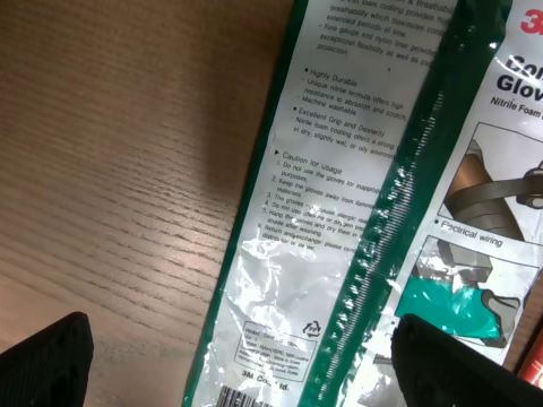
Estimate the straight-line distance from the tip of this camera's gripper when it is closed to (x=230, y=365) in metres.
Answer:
0.09

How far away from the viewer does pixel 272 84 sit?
152mm

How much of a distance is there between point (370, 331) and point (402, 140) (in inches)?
3.29

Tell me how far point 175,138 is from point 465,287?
0.450ft

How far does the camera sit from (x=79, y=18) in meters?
0.15

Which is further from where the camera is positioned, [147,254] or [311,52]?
[147,254]

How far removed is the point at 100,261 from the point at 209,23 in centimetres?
12.0

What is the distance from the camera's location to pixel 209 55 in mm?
150

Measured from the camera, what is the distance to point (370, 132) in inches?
5.74

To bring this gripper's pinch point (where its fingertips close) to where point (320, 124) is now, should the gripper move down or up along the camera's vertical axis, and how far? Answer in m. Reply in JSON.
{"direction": "up", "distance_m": 0.065}

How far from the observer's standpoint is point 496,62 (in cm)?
13.8

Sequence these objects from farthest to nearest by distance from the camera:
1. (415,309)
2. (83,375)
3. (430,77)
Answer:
(415,309), (430,77), (83,375)

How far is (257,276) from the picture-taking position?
0.533 feet

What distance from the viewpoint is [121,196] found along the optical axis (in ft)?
0.54

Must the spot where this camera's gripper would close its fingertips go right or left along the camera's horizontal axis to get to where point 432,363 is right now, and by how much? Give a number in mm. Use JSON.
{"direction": "right", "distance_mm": 43}

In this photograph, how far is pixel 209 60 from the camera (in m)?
0.15

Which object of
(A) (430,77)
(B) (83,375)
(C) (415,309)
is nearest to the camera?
(B) (83,375)

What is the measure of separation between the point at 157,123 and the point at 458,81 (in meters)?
0.12

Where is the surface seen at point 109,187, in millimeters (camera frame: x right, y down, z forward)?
(-75, -8, 163)

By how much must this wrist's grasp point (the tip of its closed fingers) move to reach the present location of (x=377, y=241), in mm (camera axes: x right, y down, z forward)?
(53, -18, 62)

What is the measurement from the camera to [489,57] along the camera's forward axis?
13.7 centimetres

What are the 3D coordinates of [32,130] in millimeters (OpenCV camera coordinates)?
(-109, -33, 157)

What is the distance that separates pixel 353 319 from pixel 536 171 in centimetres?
9.2

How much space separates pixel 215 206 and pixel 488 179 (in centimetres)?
11.0

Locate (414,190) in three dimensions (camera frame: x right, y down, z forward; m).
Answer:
(0.056, -0.005, 0.150)

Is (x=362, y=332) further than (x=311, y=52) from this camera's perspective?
Yes

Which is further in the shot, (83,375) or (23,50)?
(23,50)
